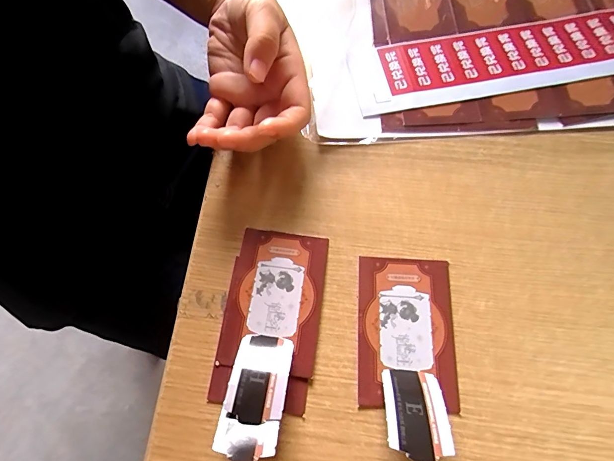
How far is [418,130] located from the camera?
9.99 inches

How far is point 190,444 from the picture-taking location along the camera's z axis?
0.186 metres

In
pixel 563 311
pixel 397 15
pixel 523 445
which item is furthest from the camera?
pixel 397 15

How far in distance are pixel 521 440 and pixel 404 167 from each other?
168 mm

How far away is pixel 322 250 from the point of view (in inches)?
8.79

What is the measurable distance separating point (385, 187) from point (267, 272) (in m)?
0.098

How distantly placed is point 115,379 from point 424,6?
102.6 cm

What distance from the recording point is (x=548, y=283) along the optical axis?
0.699 feet

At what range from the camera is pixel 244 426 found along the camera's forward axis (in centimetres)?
16.9

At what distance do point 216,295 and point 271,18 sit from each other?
0.561ft

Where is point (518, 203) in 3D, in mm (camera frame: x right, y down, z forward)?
(138, -17, 234)

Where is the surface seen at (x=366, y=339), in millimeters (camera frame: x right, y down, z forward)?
(34, 62, 203)

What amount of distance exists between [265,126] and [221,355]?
13.4cm

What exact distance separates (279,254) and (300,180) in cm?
5.6

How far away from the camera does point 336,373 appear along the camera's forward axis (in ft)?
0.646

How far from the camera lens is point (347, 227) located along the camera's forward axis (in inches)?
9.01

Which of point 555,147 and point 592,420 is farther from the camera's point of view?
point 555,147

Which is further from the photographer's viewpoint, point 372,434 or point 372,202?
point 372,202

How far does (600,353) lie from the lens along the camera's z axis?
0.198 m

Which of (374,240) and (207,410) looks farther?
(374,240)

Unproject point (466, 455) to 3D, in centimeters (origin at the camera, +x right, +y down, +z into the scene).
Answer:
(8.1, 11.5, 18.3)

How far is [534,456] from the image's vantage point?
18.2cm

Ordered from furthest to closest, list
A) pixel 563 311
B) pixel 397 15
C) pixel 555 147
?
pixel 397 15
pixel 555 147
pixel 563 311
